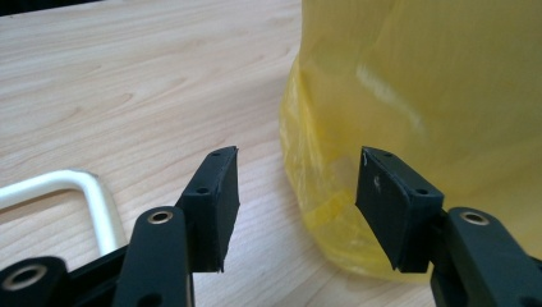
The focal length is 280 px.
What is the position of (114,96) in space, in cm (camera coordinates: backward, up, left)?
(-24.4, 5.1, 13.9)

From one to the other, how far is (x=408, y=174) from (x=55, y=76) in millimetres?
317

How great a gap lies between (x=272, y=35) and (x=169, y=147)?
0.196 m

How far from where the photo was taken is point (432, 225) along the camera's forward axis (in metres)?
0.072

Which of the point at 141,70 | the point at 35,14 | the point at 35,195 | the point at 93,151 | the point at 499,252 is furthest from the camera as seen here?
the point at 35,14

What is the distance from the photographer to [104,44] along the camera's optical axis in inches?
12.00

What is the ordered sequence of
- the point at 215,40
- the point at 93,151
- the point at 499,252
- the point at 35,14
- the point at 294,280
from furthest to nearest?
the point at 35,14
the point at 215,40
the point at 93,151
the point at 294,280
the point at 499,252

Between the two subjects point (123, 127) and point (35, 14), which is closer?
point (123, 127)

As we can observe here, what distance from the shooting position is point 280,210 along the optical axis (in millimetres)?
174

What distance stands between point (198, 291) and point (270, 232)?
0.049 meters

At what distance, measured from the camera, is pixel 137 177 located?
0.617ft

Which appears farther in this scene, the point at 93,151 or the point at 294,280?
the point at 93,151

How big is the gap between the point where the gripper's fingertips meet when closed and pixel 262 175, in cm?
7.9

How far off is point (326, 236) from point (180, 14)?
0.338 metres

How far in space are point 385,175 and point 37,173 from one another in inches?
8.69

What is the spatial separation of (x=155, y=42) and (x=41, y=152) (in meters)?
0.169

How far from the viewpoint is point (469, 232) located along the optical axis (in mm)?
61

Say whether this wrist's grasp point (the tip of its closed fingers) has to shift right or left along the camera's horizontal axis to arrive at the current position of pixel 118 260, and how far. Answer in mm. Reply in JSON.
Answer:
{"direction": "left", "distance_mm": 46}

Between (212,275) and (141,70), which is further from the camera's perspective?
(141,70)

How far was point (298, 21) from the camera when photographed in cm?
35.1

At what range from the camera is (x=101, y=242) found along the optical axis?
14.2 centimetres

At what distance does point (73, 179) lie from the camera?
0.546ft

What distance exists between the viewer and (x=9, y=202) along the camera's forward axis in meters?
0.163

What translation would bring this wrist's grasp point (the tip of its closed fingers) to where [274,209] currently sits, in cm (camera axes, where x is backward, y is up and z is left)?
(-6.1, -2.7, 0.8)

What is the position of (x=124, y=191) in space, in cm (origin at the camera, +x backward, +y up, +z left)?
(-18.0, -2.4, 9.6)

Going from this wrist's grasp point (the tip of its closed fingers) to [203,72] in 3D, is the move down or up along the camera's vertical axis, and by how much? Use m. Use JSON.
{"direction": "up", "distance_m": 0.088}

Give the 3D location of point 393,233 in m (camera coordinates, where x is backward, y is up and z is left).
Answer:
(-0.078, -0.022, -0.034)
